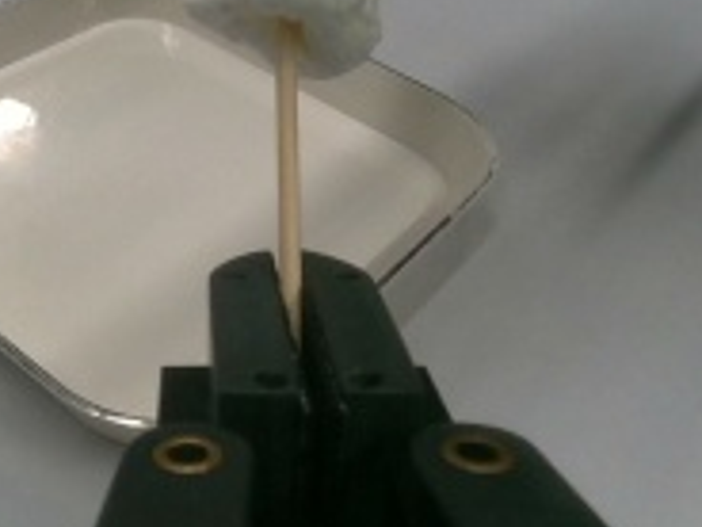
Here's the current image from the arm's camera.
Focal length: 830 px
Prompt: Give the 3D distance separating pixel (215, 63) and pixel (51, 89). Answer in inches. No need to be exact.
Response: 2 inches

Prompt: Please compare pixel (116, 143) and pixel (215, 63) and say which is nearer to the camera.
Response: Pixel (116, 143)

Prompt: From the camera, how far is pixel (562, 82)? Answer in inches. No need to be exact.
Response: 12 inches

